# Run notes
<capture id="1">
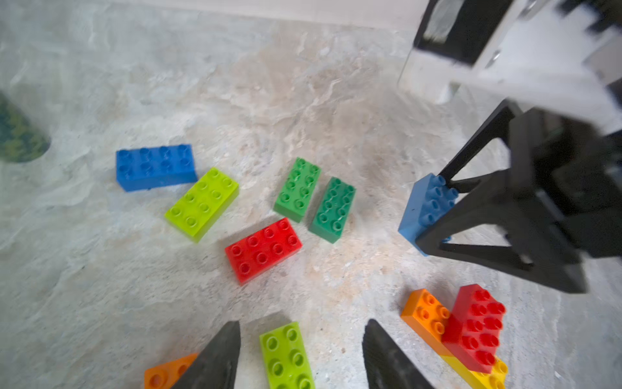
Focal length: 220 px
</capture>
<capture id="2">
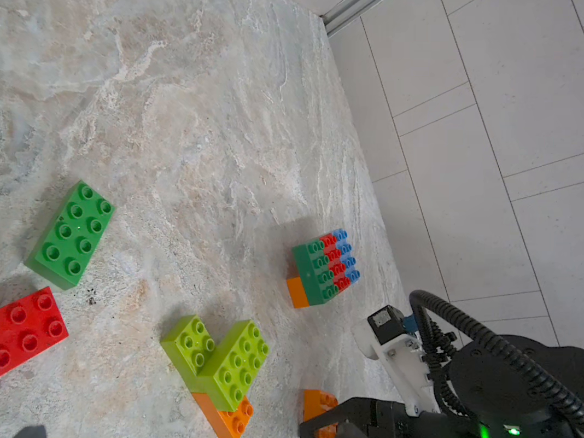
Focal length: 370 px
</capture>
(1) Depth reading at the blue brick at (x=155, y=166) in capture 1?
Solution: The blue brick at (x=155, y=166) in capture 1 sits 20 cm from the camera.
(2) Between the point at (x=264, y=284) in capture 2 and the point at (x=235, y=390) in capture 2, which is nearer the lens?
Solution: Between the point at (x=235, y=390) in capture 2 and the point at (x=264, y=284) in capture 2, the one that comes first in depth is the point at (x=235, y=390) in capture 2.
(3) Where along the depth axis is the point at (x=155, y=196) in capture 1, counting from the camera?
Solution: The camera depth at the point at (x=155, y=196) in capture 1 is 21 cm.
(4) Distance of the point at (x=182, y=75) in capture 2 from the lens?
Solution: The point at (x=182, y=75) in capture 2 is at a depth of 37 cm.
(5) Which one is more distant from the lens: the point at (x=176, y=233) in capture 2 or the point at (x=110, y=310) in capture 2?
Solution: Between the point at (x=176, y=233) in capture 2 and the point at (x=110, y=310) in capture 2, the one lying at greater depth is the point at (x=176, y=233) in capture 2.
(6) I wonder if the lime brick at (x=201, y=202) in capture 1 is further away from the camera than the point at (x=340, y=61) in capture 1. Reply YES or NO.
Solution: NO
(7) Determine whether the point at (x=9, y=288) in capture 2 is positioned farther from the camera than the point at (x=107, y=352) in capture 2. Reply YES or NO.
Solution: NO
